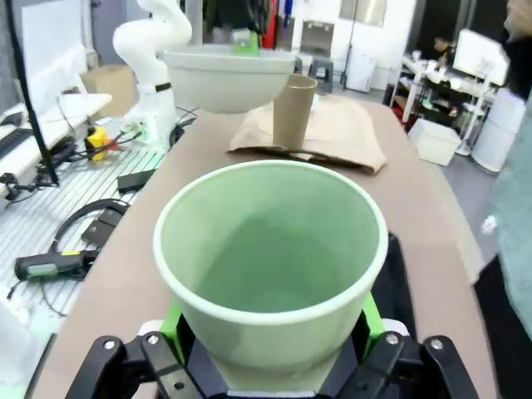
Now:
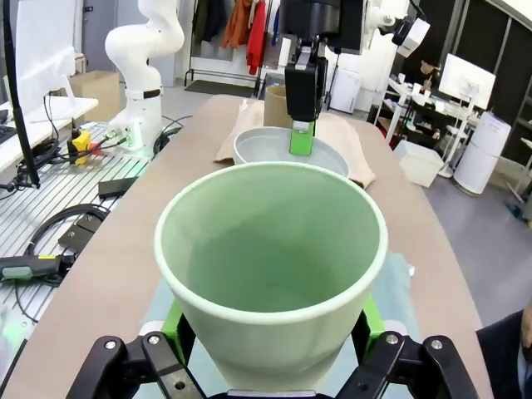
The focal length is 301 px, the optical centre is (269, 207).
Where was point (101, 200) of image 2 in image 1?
[121, 194]
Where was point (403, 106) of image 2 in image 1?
[418, 85]
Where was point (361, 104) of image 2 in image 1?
[377, 83]
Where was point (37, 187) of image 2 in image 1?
[58, 186]
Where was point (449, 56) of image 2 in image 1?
[461, 32]
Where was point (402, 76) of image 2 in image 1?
[417, 53]
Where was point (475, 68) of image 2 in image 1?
[488, 44]
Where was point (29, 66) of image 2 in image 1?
[39, 68]
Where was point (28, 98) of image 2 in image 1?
[41, 99]
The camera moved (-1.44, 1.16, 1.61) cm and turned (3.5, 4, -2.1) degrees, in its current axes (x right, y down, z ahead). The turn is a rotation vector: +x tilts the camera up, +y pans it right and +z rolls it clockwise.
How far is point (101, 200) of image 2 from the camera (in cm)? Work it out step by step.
Same point in image 1: (121, 194)
Lens distortion: too large to triangulate
Depth by eye ≈ 67.7 cm
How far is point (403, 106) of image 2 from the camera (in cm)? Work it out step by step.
Same point in image 1: (418, 85)
Lens distortion: too large to triangulate
Depth by eye ≈ 274.3 cm
